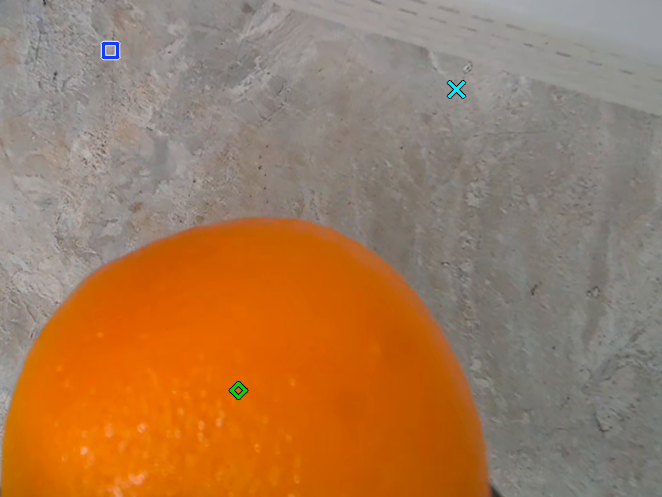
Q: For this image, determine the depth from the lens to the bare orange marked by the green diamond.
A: 0.069m
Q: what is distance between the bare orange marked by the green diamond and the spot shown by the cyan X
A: 0.202m
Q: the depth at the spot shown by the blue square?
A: 0.227m
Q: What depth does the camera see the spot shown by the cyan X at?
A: 0.246m
